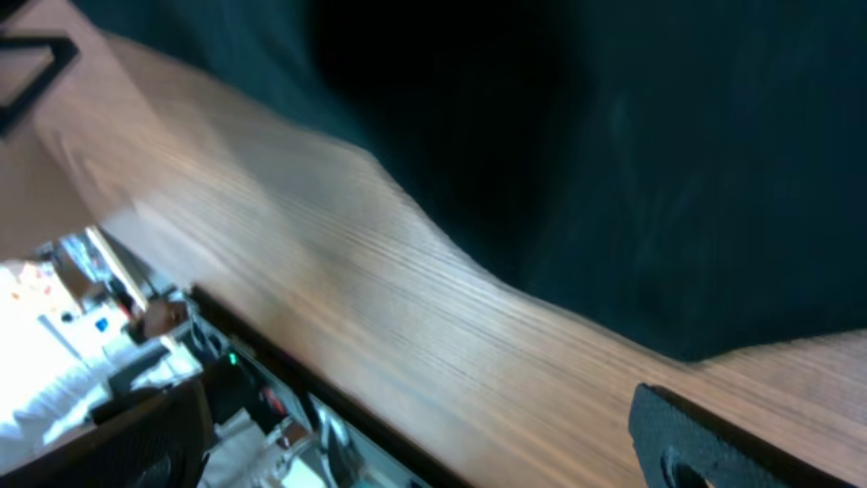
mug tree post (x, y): no mug tree post in view
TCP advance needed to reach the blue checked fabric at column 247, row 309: not visible
the black fabric at column 608, row 161 ahead of fingertips along the gripper's axis: 2.0 in
